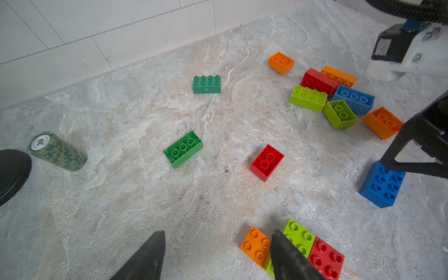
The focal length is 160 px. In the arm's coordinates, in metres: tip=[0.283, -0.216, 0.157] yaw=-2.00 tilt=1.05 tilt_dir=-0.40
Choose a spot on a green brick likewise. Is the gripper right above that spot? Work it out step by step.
Green brick likewise: at (179, 152)
Going straight down, the gripper lands at: (223, 246)
Offset right in the picture ≈ -0.071 m
Offset up in the picture ≈ 0.129 m
Picture right, in the arm's axes = (cos(yaw), sin(yaw)) = (cos(-2.00), sin(-2.00)) = (-0.416, -0.909)
Picture up, in the arm's axes = (-sin(yaw), cos(yaw)) = (0.909, -0.416)
Move = offset right · picture right + offset up · picture up = -0.071 · (-0.416, -0.909) + 0.129 · (0.909, -0.416) = (0.147, 0.011) m
Target = tip + move = (0.283, -0.216) + (0.147, 0.011) = (0.430, -0.205) m
Length of the move = √(0.147² + 0.011²) = 0.147 m
Lined up (within 0.02 m)? 0.147 ≥ 0.02, so no
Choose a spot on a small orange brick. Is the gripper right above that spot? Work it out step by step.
Small orange brick: at (255, 245)
Going straight down, the gripper lands at: (223, 246)
Offset right in the picture ≈ 0.041 m
Offset up in the picture ≈ 0.000 m
Picture right, in the arm's axes = (cos(yaw), sin(yaw)) = (cos(-2.00), sin(-2.00)) = (-0.416, -0.909)
Picture up, in the arm's axes = (-sin(yaw), cos(yaw)) = (0.909, -0.416)
Move = offset right · picture right + offset up · picture up = 0.041 · (-0.416, -0.909) + 0.000 · (0.909, -0.416) = (-0.017, -0.037) m
Target = tip + move = (0.283, -0.216) + (-0.017, -0.037) = (0.266, -0.253) m
Length of the move = √((-0.017)² + (-0.037)²) = 0.041 m
Lined up (within 0.02 m)? 0.041 ≥ 0.02, so no
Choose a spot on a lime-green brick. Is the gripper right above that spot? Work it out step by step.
Lime-green brick: at (341, 117)
Going straight down, the gripper lands at: (223, 246)
Offset right in the picture ≈ 0.214 m
Offset up in the picture ≈ 0.181 m
Picture right, in the arm's axes = (cos(yaw), sin(yaw)) = (cos(-2.00), sin(-2.00)) = (-0.416, -0.909)
Picture up, in the arm's axes = (-sin(yaw), cos(yaw)) = (0.909, -0.416)
Move = offset right · picture right + offset up · picture up = 0.214 · (-0.416, -0.909) + 0.181 · (0.909, -0.416) = (0.076, -0.270) m
Target = tip + move = (0.283, -0.216) + (0.076, -0.270) = (0.359, -0.486) m
Length of the move = √(0.076² + (-0.270)²) = 0.280 m
Lined up (within 0.02 m)? 0.280 ≥ 0.02, so no
